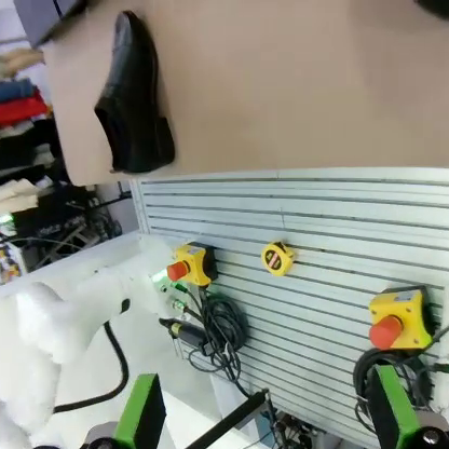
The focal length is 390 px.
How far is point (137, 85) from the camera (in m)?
0.523
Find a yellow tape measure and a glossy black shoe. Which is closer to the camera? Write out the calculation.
Yellow tape measure: pixel (277, 256), depth ≈ 71.2 cm
Glossy black shoe: pixel (138, 135), depth ≈ 53.6 cm
Depths: 53.6 < 71.2
Answer: glossy black shoe
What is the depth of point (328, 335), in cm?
72.6
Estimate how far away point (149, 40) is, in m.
0.529
